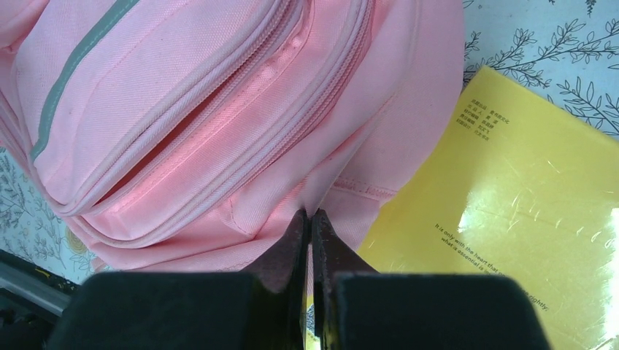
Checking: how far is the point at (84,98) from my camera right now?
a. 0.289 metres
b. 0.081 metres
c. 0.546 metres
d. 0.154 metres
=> d. 0.154 metres
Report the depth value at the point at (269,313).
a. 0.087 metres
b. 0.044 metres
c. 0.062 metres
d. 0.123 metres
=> b. 0.044 metres
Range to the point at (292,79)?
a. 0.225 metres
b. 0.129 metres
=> b. 0.129 metres
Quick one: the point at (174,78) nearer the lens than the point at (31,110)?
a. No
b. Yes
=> b. Yes
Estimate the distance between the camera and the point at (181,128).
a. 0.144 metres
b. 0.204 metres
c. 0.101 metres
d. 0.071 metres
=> a. 0.144 metres
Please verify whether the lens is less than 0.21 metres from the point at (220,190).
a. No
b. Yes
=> b. Yes
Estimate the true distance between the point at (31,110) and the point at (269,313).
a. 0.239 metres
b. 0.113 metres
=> a. 0.239 metres
